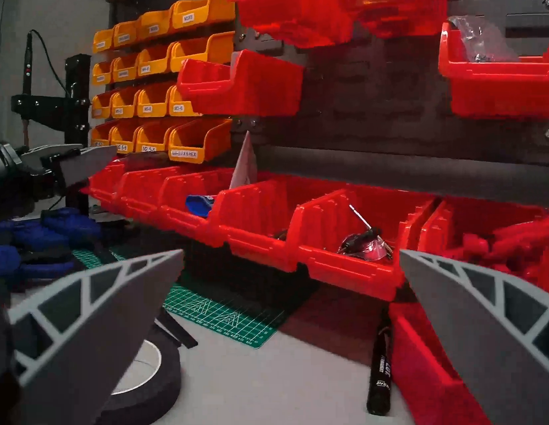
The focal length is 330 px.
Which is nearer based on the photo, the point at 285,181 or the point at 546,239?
the point at 546,239

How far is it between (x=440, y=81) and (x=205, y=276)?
1.404ft

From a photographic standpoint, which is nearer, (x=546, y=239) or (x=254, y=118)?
(x=546, y=239)

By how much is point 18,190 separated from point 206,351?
0.796 feet

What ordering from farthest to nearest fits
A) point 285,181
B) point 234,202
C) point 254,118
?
point 254,118 > point 285,181 > point 234,202

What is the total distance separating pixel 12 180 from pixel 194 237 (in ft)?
0.670

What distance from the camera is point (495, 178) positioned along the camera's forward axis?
0.351 meters

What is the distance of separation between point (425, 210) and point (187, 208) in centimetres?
29.6

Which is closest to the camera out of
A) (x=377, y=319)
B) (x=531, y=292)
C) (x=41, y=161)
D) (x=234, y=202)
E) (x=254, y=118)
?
(x=531, y=292)

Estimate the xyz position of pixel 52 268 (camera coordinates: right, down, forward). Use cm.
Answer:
(-31.0, 8.4, 44.1)

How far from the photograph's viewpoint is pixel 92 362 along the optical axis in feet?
0.236

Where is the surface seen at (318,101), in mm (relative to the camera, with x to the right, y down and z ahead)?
(65, -164, 465)

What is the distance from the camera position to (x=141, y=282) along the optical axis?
0.296 ft

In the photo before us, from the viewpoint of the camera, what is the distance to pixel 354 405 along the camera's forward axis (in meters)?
0.270

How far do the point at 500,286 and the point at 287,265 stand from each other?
26.6cm

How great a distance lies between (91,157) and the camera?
1.060ft

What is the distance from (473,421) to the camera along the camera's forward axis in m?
0.202

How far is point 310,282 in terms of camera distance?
0.499 meters

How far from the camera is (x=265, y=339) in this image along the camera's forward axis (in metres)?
0.362

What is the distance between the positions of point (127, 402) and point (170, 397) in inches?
1.55

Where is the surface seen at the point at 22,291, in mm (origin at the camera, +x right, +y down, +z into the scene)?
(-341, 113, 415)

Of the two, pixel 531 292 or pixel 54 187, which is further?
pixel 54 187

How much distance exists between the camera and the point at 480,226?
33.0 cm
